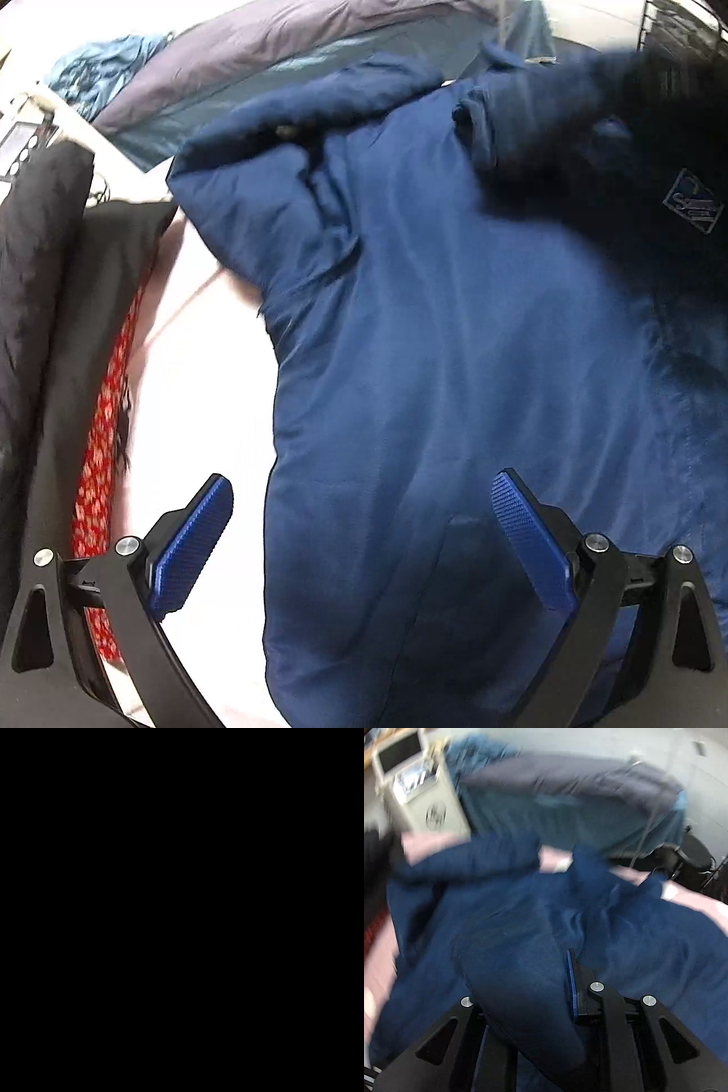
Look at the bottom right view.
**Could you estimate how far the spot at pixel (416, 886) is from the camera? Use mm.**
About 219 mm

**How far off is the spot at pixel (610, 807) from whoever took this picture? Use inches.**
About 22.5 in

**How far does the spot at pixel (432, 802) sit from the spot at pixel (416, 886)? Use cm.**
About 90.0 cm

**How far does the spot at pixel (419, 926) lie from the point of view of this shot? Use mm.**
About 208 mm

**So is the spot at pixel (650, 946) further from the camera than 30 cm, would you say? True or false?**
False

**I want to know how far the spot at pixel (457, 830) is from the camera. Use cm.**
About 96.2 cm

